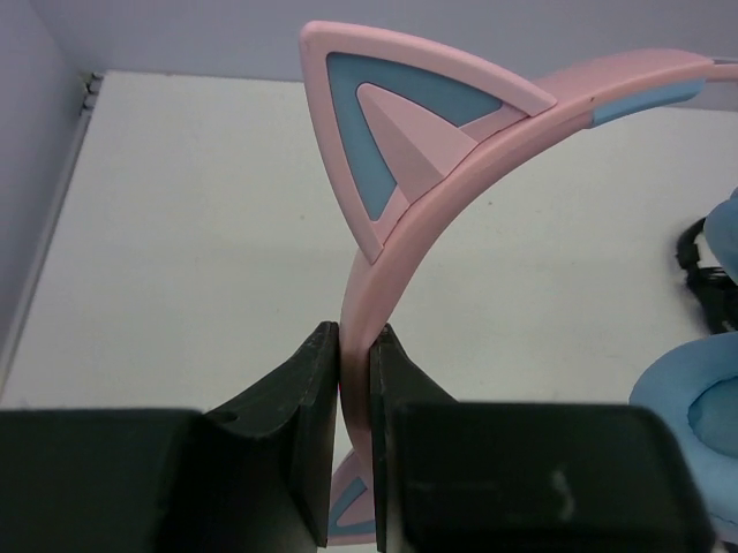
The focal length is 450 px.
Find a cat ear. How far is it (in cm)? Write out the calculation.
Pixel: (392, 127)
Edge pixels: (324, 22), (452, 169)
Span in the image = sqrt((452 - 324)^2 + (169 - 22)^2) = 195 px
True span ≈ 4.1 cm
Depth = focal length * true span / span in the image = 450 * 4.1 / 195 = 9.5 cm
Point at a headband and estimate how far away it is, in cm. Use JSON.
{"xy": [484, 127], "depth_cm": 10.1}
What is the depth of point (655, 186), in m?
0.663
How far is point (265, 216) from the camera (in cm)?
58.4
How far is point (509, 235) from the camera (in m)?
0.606
